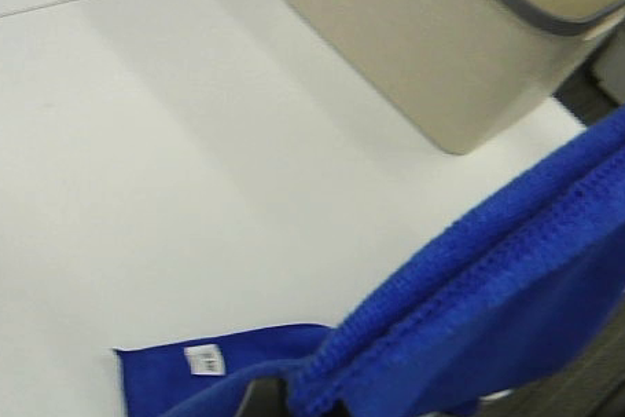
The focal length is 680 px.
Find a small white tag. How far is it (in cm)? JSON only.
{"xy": [203, 359], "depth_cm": 55.1}
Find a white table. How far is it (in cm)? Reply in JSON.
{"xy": [28, 196], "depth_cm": 59.2}
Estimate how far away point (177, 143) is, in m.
0.664
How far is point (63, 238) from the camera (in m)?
0.580
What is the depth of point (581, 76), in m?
2.259
